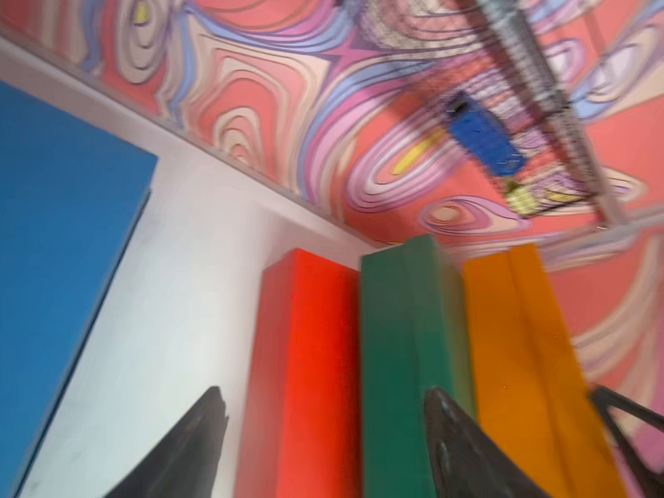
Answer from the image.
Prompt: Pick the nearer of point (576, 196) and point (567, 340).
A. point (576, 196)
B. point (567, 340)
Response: B

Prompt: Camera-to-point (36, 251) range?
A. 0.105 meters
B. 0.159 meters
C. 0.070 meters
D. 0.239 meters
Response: D

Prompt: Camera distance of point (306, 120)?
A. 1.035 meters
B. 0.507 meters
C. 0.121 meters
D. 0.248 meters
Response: B

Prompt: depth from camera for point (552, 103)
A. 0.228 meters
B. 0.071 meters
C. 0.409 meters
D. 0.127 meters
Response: C

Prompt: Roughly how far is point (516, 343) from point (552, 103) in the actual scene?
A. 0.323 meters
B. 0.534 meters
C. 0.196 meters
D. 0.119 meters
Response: A

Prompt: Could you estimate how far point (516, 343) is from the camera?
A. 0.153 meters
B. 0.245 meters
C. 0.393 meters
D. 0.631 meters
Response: C

